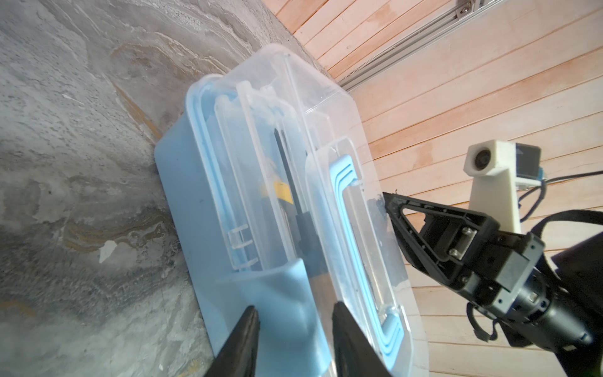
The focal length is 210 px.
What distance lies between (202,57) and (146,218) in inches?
7.04

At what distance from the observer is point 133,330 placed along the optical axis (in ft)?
0.432

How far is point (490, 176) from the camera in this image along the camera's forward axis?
0.676ft

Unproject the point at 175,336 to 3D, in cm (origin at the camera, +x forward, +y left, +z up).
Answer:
(14.9, 8.5, -9.3)

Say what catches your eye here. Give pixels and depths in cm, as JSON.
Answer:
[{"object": "light-blue latch", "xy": [280, 286], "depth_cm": 9.0}]

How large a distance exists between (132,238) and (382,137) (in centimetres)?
70.6

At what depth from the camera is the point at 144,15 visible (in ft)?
0.624

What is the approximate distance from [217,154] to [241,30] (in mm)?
278

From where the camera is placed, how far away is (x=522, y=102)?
0.518 meters

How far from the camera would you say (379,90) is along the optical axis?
0.691m

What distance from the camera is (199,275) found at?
0.502 feet

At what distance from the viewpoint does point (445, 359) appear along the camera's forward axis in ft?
1.996

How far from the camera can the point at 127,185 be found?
14.8 centimetres

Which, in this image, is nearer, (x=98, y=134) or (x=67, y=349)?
(x=67, y=349)

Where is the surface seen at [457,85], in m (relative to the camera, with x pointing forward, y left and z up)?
(0.584, -0.448, 0.281)

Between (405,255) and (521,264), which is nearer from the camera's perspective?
(521,264)

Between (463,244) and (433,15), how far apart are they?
670mm

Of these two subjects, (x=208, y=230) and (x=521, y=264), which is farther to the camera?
(x=521, y=264)
